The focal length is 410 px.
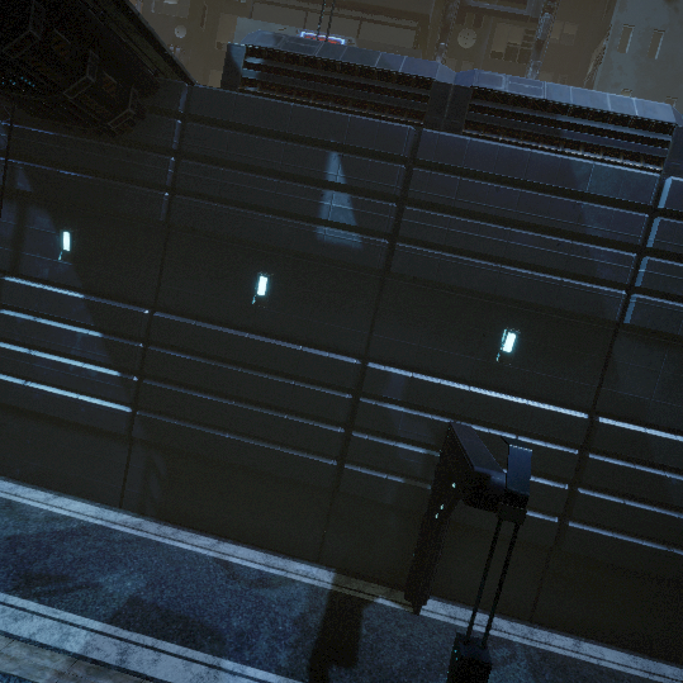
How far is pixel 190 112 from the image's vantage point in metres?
11.0

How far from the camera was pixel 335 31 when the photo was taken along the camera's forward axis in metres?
20.2

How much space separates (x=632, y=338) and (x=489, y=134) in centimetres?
629

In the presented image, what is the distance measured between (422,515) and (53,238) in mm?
12806

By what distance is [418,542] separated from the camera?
1037 cm

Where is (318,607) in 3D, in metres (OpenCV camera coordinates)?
(-0.53, 6.47, 9.57)

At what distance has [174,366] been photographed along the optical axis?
1134 centimetres

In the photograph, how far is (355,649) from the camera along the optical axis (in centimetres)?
853

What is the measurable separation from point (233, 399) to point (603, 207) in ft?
34.9

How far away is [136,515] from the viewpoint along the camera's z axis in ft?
39.0

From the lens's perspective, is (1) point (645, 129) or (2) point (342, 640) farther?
(1) point (645, 129)

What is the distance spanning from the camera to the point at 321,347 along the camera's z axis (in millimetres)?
11174

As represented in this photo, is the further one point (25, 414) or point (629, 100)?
point (25, 414)

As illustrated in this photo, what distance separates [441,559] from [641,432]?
6.12 m

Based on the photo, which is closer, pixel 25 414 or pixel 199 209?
pixel 199 209

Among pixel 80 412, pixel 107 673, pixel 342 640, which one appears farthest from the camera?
pixel 80 412

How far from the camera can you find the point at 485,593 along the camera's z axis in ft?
34.7

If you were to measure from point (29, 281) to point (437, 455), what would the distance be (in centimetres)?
1229

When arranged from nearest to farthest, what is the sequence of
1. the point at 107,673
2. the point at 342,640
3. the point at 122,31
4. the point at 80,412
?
1. the point at 107,673
2. the point at 342,640
3. the point at 122,31
4. the point at 80,412

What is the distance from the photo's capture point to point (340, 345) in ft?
35.7

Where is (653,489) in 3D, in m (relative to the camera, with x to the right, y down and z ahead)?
(7.88, 3.75, 9.70)

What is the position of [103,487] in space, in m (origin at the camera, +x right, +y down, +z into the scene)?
(-6.94, 4.30, 12.03)

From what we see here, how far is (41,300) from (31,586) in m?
7.26
